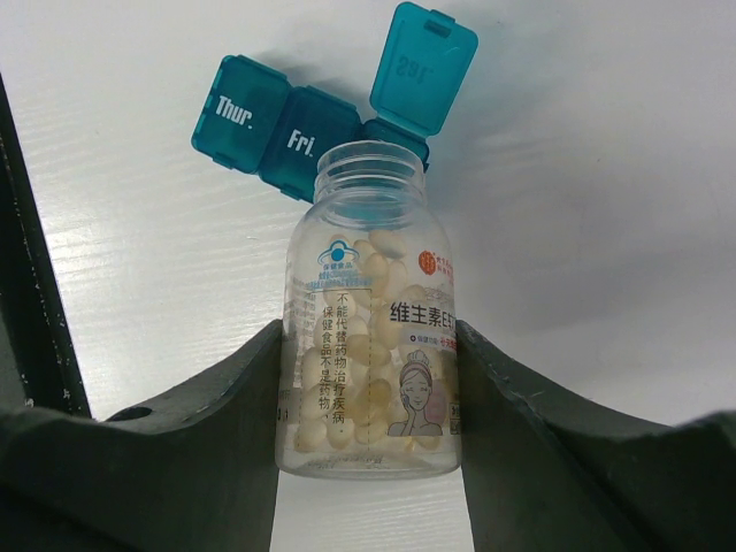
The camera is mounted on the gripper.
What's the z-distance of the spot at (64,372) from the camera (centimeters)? It's roughly 22.9 cm from the lens.
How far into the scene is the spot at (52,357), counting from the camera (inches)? Close to 9.0 in.
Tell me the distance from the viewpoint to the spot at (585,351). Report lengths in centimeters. Close to 19.3 cm.
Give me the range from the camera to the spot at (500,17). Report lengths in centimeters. About 17.8 cm.
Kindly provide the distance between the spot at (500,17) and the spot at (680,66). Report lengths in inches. Just about 2.9 in.
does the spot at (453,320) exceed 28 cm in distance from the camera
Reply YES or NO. NO
